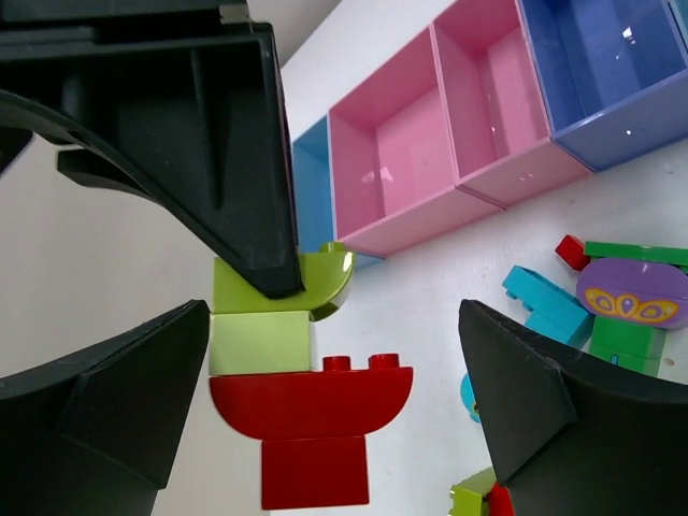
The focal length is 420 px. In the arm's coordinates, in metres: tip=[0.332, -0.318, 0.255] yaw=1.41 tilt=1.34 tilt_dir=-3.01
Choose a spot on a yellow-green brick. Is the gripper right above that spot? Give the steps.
Yellow-green brick: at (263, 343)
Where the gripper would land: (330, 309)
Error right in the image ≈ 0.003 m
Error up in the image ≈ -0.015 m
Image right, in the arm's axes = (cos(yaw), sin(yaw)) = (cos(1.41), sin(1.41)) = (0.160, 0.987)
Image up, in the arm's axes = (-sin(yaw), cos(yaw)) = (-0.987, 0.160)
Move = error right × image right + error up × image up = 0.003 × (0.160, 0.987) + (-0.015) × (-0.987, 0.160) = (0.015, 0.001) m
New position = tip + move = (0.332, -0.318) + (0.015, 0.001) = (0.347, -0.317) m
Length of the move = √(0.015² + 0.001²) = 0.015 m
Lined up (within 0.02 m)? 0.015 < 0.02, so yes
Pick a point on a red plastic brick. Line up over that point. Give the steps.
Red plastic brick: at (306, 472)
Where the gripper would land: (330, 309)
Error right in the image ≈ 0.013 m, after correcting for the viewing angle (in raw pixels, the point is left of the landing spot)
Error up in the image ≈ -0.050 m
Image right, in the arm's axes = (cos(yaw), sin(yaw)) = (cos(1.41), sin(1.41)) = (0.160, 0.987)
Image up, in the arm's axes = (-sin(yaw), cos(yaw)) = (-0.987, 0.160)
Move = error right × image right + error up × image up = 0.013 × (0.160, 0.987) + (-0.050) × (-0.987, 0.160) = (0.051, 0.005) m
New position = tip + move = (0.332, -0.318) + (0.051, 0.005) = (0.383, -0.313) m
Length of the move = √(0.051² + 0.005²) = 0.051 m
Lined up already (within 0.02 m)? 0.051 ≥ 0.02, so no
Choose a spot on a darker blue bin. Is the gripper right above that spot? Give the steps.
Darker blue bin: at (610, 56)
Where the gripper would land: (330, 309)
Error right in the image ≈ 0.048 m
Error up in the image ≈ 0.214 m
Image right, in the arm's axes = (cos(yaw), sin(yaw)) = (cos(1.41), sin(1.41)) = (0.160, 0.987)
Image up, in the arm's axes = (-sin(yaw), cos(yaw)) = (-0.987, 0.160)
Move = error right × image right + error up × image up = 0.048 × (0.160, 0.987) + 0.214 × (-0.987, 0.160) = (-0.204, 0.082) m
New position = tip + move = (0.332, -0.318) + (-0.204, 0.082) = (0.128, -0.236) m
Length of the move = √((-0.204)² + 0.082²) = 0.220 m
Lined up (within 0.02 m)? 0.220 ≥ 0.02, so no
